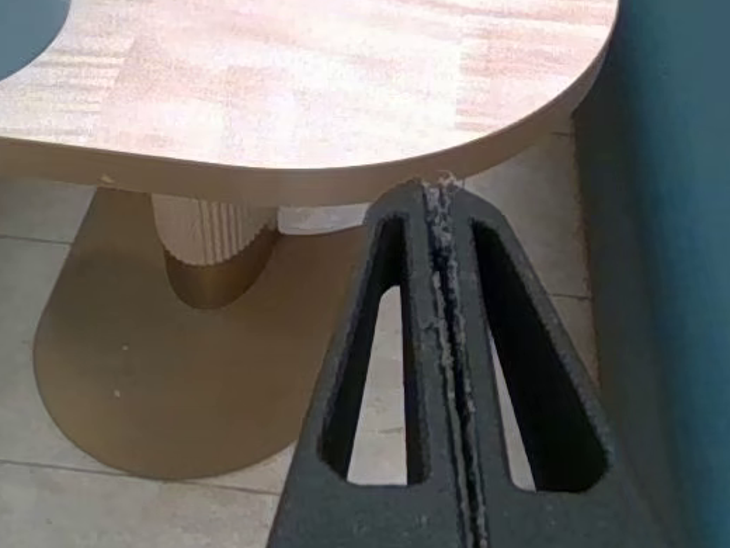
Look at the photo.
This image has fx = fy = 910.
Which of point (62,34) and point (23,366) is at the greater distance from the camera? Point (23,366).
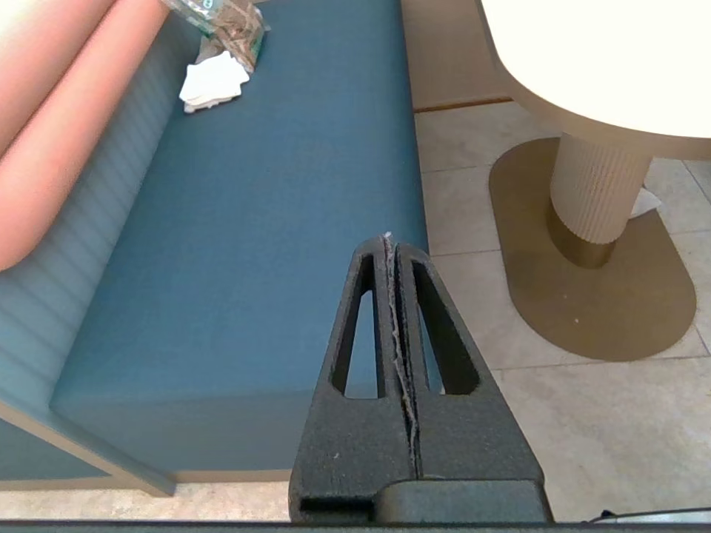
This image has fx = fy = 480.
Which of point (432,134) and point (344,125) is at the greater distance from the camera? Point (432,134).
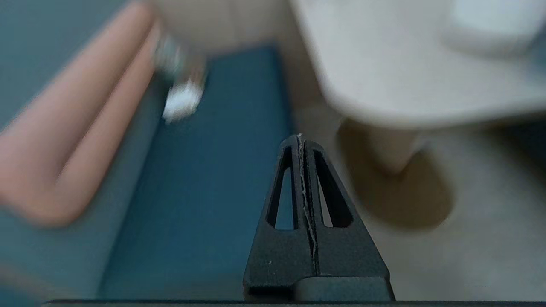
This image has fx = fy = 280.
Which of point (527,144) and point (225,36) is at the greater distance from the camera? Point (225,36).
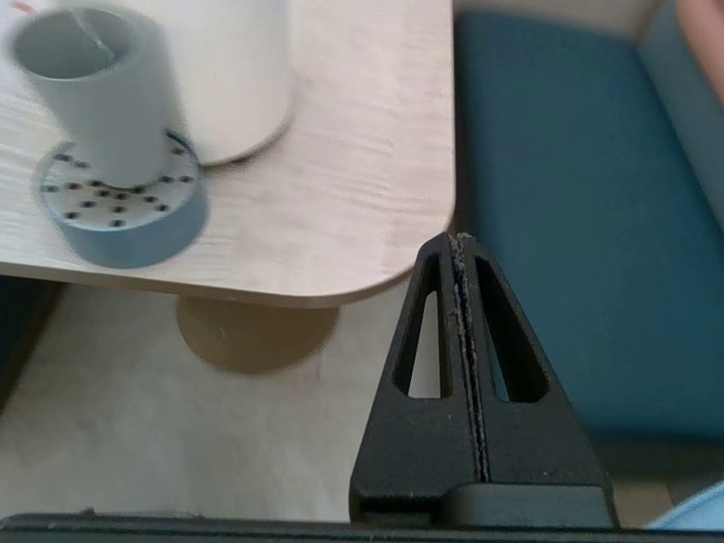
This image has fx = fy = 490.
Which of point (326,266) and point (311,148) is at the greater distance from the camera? Point (311,148).
